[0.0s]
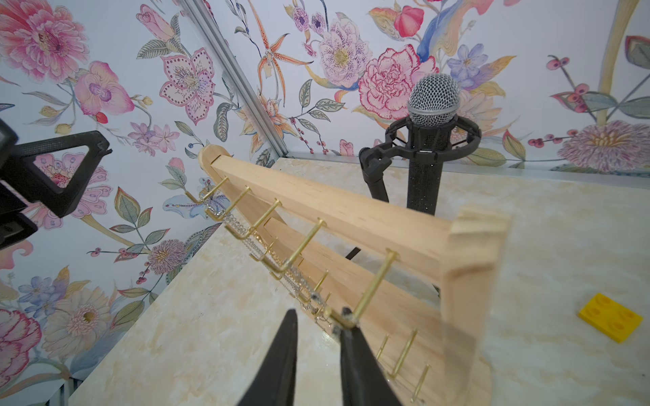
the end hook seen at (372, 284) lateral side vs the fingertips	right
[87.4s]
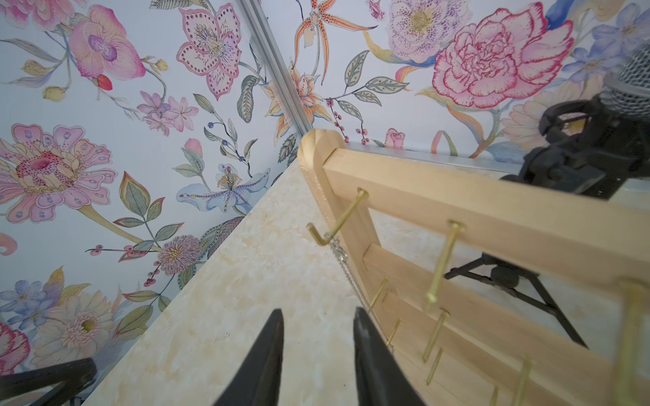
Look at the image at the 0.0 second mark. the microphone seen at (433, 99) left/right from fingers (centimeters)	11 to the right
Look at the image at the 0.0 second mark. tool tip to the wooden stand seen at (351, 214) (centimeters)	5
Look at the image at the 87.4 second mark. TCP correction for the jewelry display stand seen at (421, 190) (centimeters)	4 to the right; 5 up
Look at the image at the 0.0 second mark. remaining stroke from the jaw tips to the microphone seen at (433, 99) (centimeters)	18
